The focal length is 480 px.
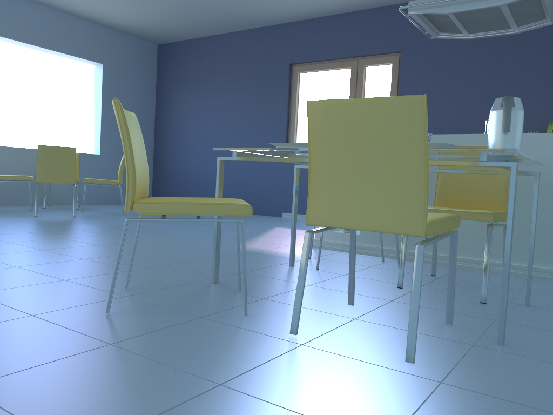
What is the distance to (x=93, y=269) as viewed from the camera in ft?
7.44

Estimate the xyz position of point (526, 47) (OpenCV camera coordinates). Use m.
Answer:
(2.41, -1.54, 4.61)

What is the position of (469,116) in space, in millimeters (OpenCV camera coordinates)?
(1977, -935, 4919)

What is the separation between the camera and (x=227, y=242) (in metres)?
3.46

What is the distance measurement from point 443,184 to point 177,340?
5.44 feet

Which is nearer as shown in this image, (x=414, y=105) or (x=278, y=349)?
(x=414, y=105)

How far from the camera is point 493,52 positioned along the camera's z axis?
4780mm

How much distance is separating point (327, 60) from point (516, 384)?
5.22 meters

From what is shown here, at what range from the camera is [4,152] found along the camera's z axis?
5.70 m

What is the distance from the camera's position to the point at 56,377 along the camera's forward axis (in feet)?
3.49

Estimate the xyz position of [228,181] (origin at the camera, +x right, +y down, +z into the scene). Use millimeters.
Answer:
(-671, -368, 6727)

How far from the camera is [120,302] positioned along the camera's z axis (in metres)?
1.71

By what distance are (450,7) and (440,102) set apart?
2.28 metres

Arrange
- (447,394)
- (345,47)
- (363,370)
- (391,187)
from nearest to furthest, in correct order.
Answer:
(447,394) < (363,370) < (391,187) < (345,47)

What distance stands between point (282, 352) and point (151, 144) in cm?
670

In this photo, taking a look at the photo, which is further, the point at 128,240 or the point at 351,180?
the point at 128,240

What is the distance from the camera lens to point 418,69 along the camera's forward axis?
5.20 m

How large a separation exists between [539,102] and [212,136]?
13.6ft

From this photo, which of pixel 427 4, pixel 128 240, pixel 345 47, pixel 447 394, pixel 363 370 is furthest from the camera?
pixel 345 47

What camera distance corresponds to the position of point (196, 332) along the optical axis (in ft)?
4.68

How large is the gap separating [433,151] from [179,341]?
0.96 metres

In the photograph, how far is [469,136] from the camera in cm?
284

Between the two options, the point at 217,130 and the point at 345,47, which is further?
the point at 217,130
